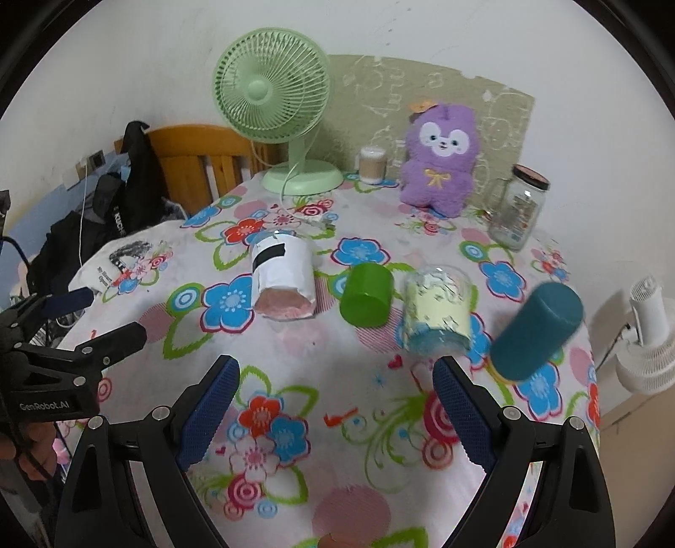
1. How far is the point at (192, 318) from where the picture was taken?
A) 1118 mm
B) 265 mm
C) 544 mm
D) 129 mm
B)
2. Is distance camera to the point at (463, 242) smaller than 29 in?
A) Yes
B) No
A)
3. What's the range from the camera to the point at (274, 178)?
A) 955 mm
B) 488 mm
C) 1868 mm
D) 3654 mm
B)
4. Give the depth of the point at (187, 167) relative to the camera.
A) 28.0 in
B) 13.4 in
A)
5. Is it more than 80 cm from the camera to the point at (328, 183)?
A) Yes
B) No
B)
